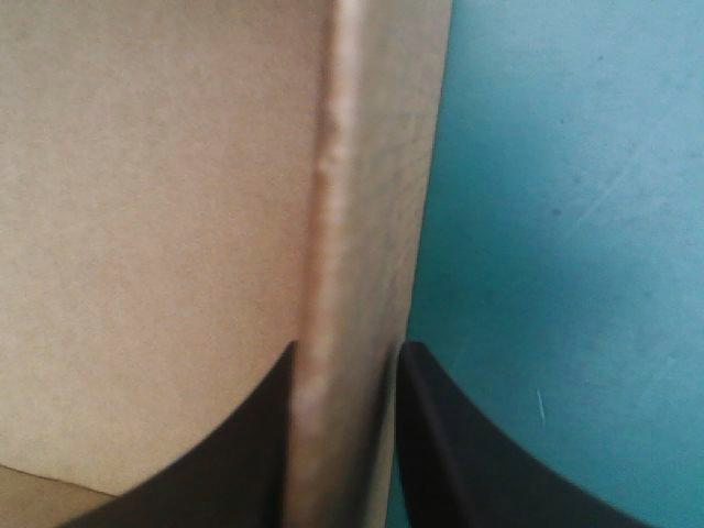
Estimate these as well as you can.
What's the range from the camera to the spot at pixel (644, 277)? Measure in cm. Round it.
14 centimeters

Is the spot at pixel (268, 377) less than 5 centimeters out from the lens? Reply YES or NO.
NO

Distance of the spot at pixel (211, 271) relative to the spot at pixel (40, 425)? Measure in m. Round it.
0.09 meters

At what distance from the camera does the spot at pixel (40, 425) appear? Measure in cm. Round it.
20 centimeters

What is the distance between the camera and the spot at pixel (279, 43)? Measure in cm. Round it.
14 centimeters

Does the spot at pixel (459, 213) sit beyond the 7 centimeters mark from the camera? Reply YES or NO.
YES

